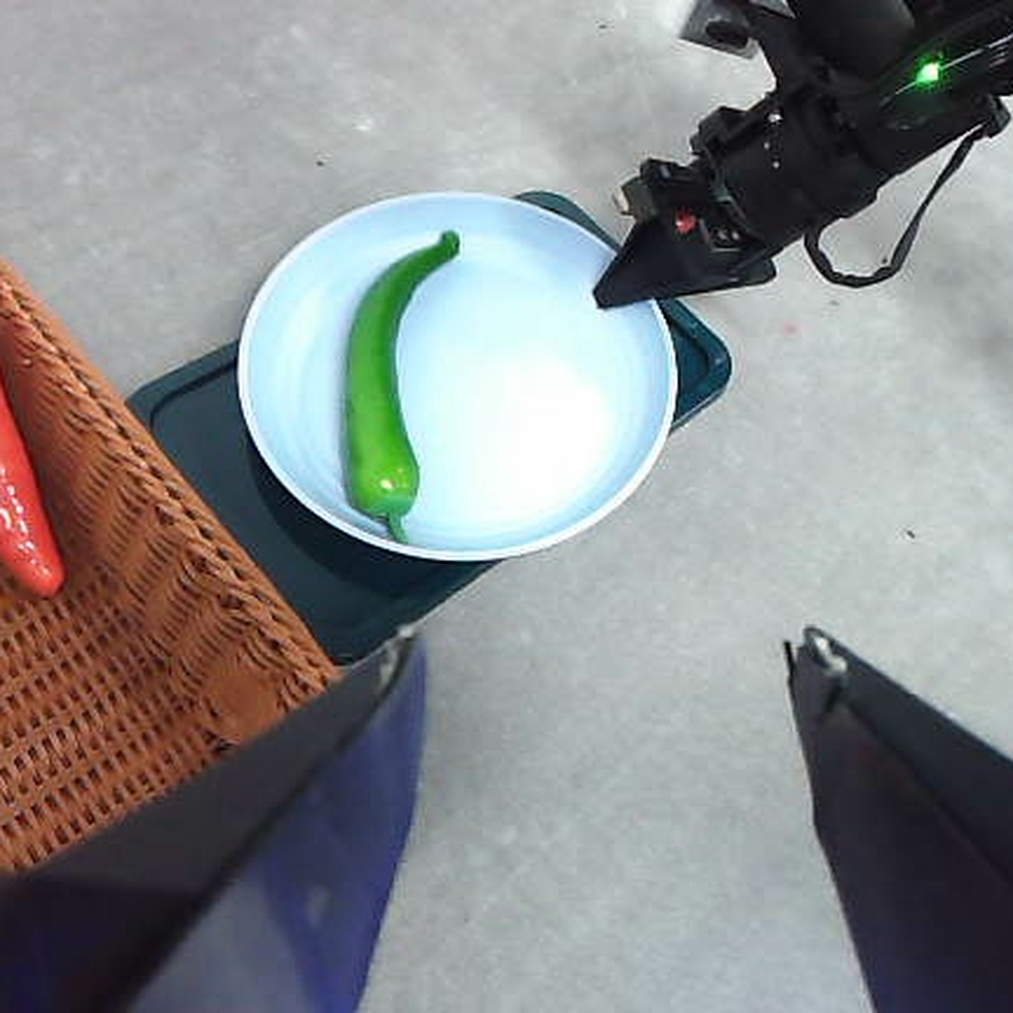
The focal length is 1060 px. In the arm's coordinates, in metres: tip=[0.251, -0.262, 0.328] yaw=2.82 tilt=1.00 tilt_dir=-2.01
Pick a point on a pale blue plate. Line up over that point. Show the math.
Pale blue plate: at (552, 453)
Going straight down, the gripper lands: below the picture
Offset right in the picture ~ 0.020 m
Offset up in the picture ~ 0.252 m
Picture right, in the arm's axes = (cos(yaw), sin(yaw)) = (cos(2.82), sin(2.82)) = (-0.949, 0.316)
Picture up, in the arm's axes = (-sin(yaw), cos(yaw)) = (-0.316, -0.949)
Move = offset right * picture right + offset up * picture up = 0.020 * (-0.949, 0.316) + 0.252 * (-0.316, -0.949) = (-0.099, -0.233) m
Target = tip + move = (0.251, -0.262) + (-0.099, -0.233) = (0.152, -0.495) m
Distance to move = sqrt((-0.099)**2 + (-0.233)**2) = 0.253 m
Lined up before the move (within 0.02 m)? 0.253 >= 0.02, so no
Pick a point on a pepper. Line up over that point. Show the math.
Pepper: at (378, 390)
Going straight down, the gripper lands: below the picture
Offset right in the picture ~ -0.061 m
Offset up in the picture ~ 0.254 m
Picture right, in the arm's axes = (cos(yaw), sin(yaw)) = (cos(2.82), sin(2.82)) = (-0.949, 0.316)
Picture up, in the arm's axes = (-sin(yaw), cos(yaw)) = (-0.316, -0.949)
Move = offset right * picture right + offset up * picture up = -0.061 * (-0.949, 0.316) + 0.254 * (-0.316, -0.949) = (-0.022, -0.260) m
Target = tip + move = (0.251, -0.262) + (-0.022, -0.260) = (0.229, -0.522) m
Distance to move = sqrt((-0.022)**2 + (-0.260)**2) = 0.261 m
Lined up before the move (within 0.02 m)? 0.261 >= 0.02, so no
